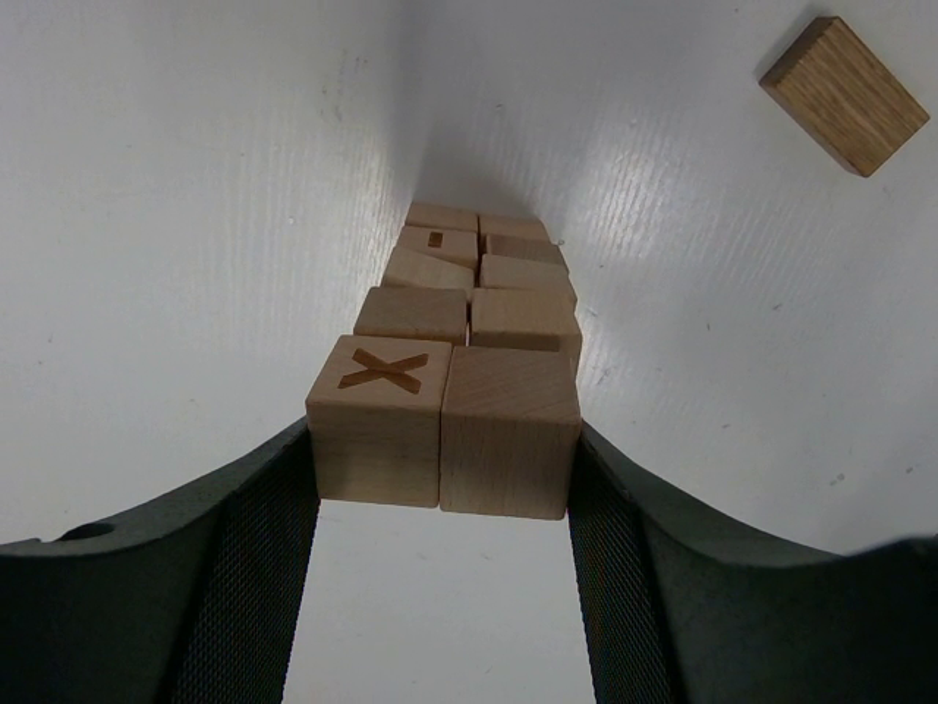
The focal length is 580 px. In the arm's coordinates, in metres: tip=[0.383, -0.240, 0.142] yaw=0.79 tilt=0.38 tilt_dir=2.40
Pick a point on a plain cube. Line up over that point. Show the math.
Plain cube: pixel (408, 314)
Spot straight below the gripper: (444, 423)
Gap right in the image ≈ -0.011 m
Gap up in the image ≈ 0.020 m
Image right, in the arm's axes = (cos(yaw), sin(yaw)) = (cos(0.79), sin(0.79)) = (0.704, 0.710)
Image up, in the arm's axes = (-sin(yaw), cos(yaw)) = (-0.710, 0.704)
Move = gap right × image right + gap up × image up = -0.011 × (0.704, 0.710) + 0.020 × (-0.710, 0.704) = (-0.022, 0.006) m
Target = tip + move = (0.383, -0.240) + (-0.022, 0.006) = (0.361, -0.234) m
Length of the move = √((-0.022)² + 0.006²) = 0.023 m
Lined up before the move (within 0.02 m)? 0.023 ≥ 0.02, so no
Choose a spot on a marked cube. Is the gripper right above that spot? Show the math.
Marked cube: pixel (375, 395)
Spot straight below the gripper: (444, 423)
Gap right in the image ≈ -0.014 m
Gap up in the image ≈ 0.017 m
Image right, in the arm's axes = (cos(yaw), sin(yaw)) = (cos(0.79), sin(0.79)) = (0.704, 0.710)
Image up, in the arm's axes = (-sin(yaw), cos(yaw)) = (-0.710, 0.704)
Move = gap right × image right + gap up × image up = -0.014 × (0.704, 0.710) + 0.017 × (-0.710, 0.704) = (-0.022, 0.002) m
Target = tip + move = (0.383, -0.240) + (-0.022, 0.002) = (0.361, -0.238) m
Length of the move = √((-0.022)² + 0.002²) = 0.022 m
Lined up (within 0.02 m)? 0.022 ≥ 0.02, so no
